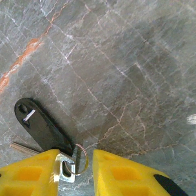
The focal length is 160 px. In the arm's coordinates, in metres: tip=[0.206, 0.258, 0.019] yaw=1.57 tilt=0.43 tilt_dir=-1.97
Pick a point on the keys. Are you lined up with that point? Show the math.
Keys: pixel (66, 167)
Where the gripper would land: (79, 152)
Offset right in the picture ≈ -0.008 m
Offset up in the picture ≈ -0.011 m
Picture right, in the arm's axes = (cos(yaw), sin(yaw)) = (cos(1.57), sin(1.57)) = (0.001, 1.000)
Picture up, in the arm's axes = (-sin(yaw), cos(yaw)) = (-1.000, 0.001)
Move = offset right × picture right + offset up × picture up = -0.008 × (0.001, 1.000) + (-0.011) × (-1.000, 0.001) = (0.011, -0.008) m
Goal = tip + move = (0.206, 0.258) + (0.011, -0.008) = (0.217, 0.250) m
Distance to move = √(0.011² + (-0.008)²) = 0.014 m
Lined up (within 0.02 m)? 0.014 < 0.02, so yes
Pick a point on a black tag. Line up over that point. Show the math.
Black tag: pixel (42, 124)
Where the gripper would land: (79, 152)
Offset right in the picture ≈ -0.024 m
Offset up in the picture ≈ 0.016 m
Picture right, in the arm's axes = (cos(yaw), sin(yaw)) = (cos(1.57), sin(1.57)) = (0.001, 1.000)
Picture up, in the arm's axes = (-sin(yaw), cos(yaw)) = (-1.000, 0.001)
Move = offset right × picture right + offset up × picture up = -0.024 × (0.001, 1.000) + 0.016 × (-1.000, 0.001) = (-0.016, -0.024) m
Goal = tip + move = (0.206, 0.258) + (-0.016, -0.024) = (0.190, 0.234) m
Distance to move = √((-0.016)² + (-0.024)²) = 0.029 m
Lined up to begin with (within 0.02 m)? 0.029 ≥ 0.02, so no
